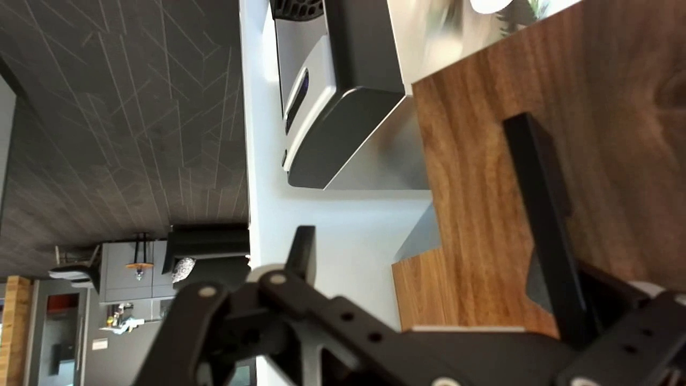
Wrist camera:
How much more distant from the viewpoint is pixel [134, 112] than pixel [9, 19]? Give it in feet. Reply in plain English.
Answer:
Relative to the camera, pixel [134, 112] is deeper than pixel [9, 19] by 2.8 ft.
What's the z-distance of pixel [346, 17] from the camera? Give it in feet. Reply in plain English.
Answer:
The camera's distance to pixel [346, 17] comes out to 1.7 ft.
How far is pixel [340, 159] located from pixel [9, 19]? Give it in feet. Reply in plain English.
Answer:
The real-world distance between pixel [340, 159] and pixel [9, 19] is approximately 6.9 ft.
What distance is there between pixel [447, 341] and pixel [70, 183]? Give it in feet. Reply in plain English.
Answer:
The distance separating pixel [447, 341] and pixel [70, 183] is roughly 14.3 ft.
